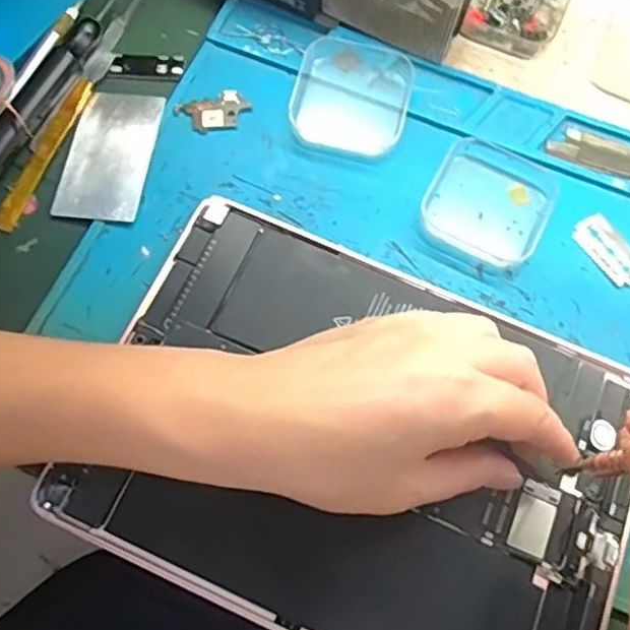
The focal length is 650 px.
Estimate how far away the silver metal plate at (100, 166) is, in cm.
35.2
